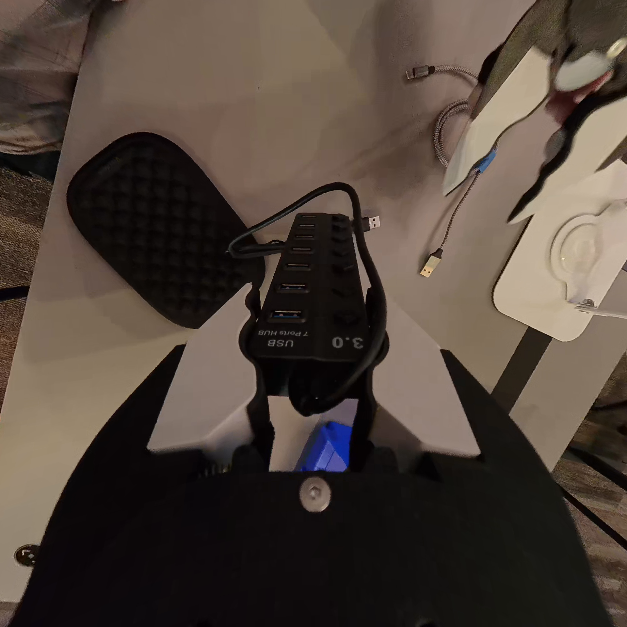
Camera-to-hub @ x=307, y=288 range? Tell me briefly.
I'd say 0.125 meters.
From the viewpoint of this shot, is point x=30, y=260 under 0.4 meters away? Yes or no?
No
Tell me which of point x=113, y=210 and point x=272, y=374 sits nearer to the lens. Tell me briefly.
Point x=272, y=374, by the look of it.
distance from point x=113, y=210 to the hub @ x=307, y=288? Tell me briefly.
0.235 meters or so.
